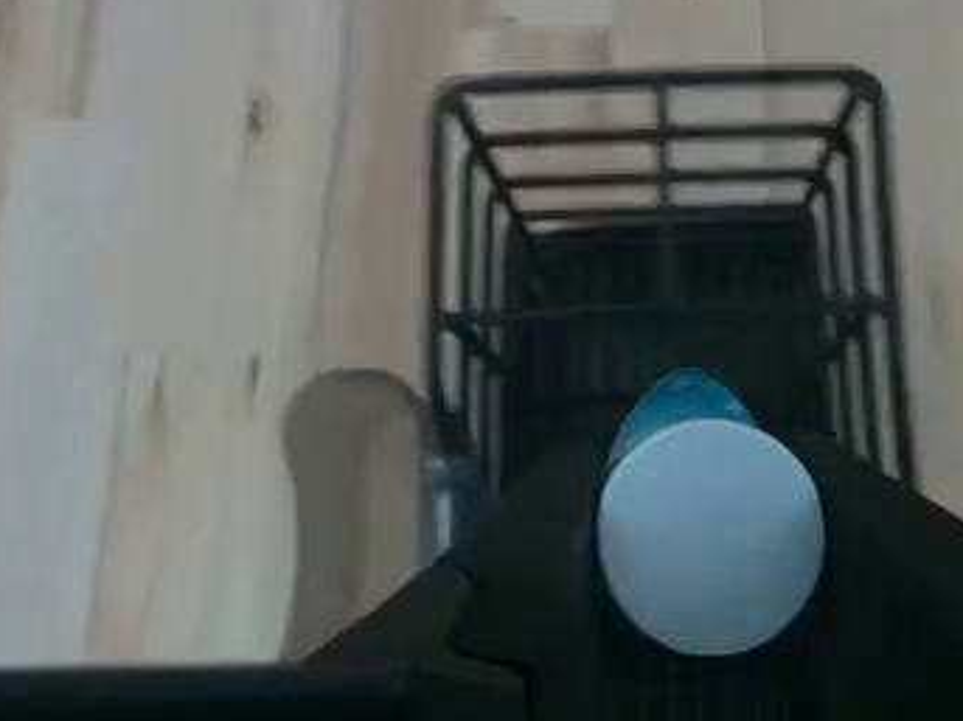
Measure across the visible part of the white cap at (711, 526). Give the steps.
Physical span ≈ 2.2 cm
Edge pixels: (711, 419), (711, 655)
Apparent span = 655 − 419 = 236 px
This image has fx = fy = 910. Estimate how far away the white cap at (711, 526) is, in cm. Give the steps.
Depth = focal length × physical span ÷ apparent span = 910 × 2.2 ÷ 236 = 8.5 cm
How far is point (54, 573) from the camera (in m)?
0.237
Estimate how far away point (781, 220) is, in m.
0.246
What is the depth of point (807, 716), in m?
0.217
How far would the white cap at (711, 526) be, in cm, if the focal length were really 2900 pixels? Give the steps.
Depth = focal length × physical span ÷ apparent span = 2900 × 2.2 ÷ 236 = 27.0 cm
